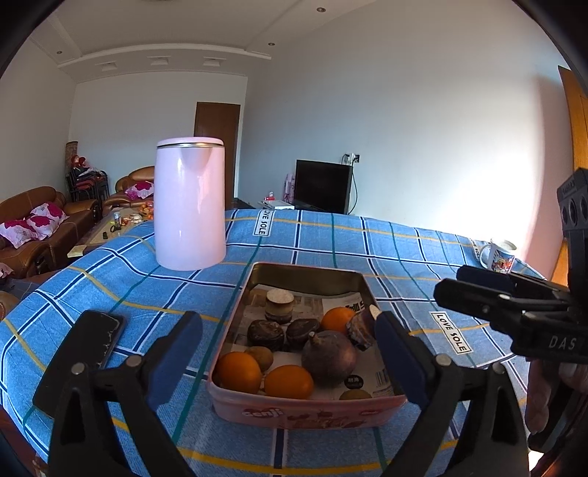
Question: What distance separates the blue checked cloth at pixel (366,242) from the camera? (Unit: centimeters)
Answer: 48.6

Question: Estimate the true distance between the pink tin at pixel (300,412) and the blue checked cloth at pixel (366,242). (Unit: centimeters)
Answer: 42.2

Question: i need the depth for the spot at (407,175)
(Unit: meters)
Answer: 1.359

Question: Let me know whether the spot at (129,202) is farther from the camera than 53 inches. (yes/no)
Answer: yes

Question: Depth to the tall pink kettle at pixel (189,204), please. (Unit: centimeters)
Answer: 31.9

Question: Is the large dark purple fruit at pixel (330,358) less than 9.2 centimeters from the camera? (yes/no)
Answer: no

